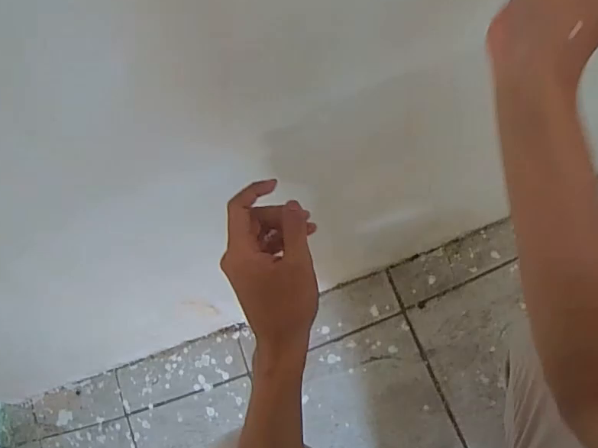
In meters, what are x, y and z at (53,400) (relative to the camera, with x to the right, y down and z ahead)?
(-0.601, 0.408, 0.940)

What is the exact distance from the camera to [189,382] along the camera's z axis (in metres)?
0.867

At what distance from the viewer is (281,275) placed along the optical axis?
35.4 centimetres

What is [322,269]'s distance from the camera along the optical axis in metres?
0.806

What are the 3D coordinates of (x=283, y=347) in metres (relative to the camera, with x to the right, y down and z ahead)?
(-0.014, 0.095, 0.356)

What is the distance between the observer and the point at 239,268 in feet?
1.183

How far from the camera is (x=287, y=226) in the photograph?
363 mm

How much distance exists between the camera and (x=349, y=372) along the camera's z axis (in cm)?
78.4

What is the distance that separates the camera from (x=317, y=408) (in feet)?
2.543

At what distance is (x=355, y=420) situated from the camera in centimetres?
74.7

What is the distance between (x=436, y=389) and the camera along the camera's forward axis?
28.61 inches
